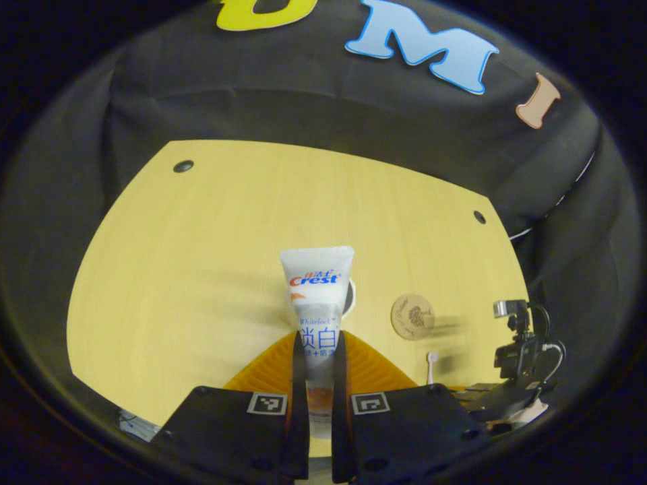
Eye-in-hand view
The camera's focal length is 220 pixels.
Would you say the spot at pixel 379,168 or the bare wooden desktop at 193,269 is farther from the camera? spot at pixel 379,168
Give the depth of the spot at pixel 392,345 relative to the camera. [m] 0.316
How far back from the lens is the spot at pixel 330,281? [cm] 12.1
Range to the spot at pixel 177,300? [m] 0.289
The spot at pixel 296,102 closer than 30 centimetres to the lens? no
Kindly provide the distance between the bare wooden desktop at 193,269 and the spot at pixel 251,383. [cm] 32.3
